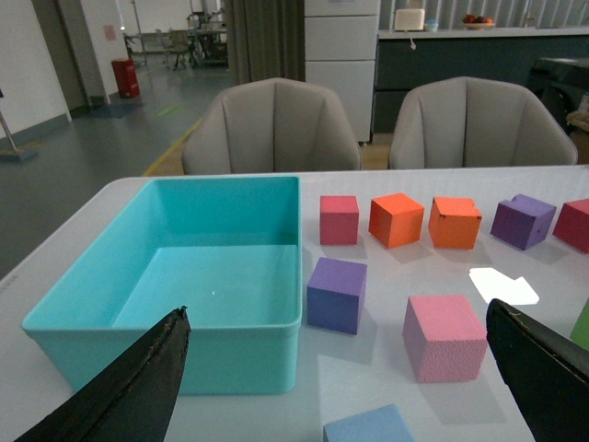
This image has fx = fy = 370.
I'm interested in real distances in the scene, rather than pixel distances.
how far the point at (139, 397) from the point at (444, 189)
Roughly 30.4 inches.
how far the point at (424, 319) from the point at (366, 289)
Roughly 5.5 inches.
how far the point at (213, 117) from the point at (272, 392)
Roughly 32.4 inches.
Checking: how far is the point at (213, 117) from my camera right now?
Roughly 39.5 inches.
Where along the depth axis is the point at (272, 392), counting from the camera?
Roughly 13.7 inches.
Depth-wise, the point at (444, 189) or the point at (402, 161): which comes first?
The point at (444, 189).
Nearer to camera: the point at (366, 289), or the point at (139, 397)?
The point at (139, 397).
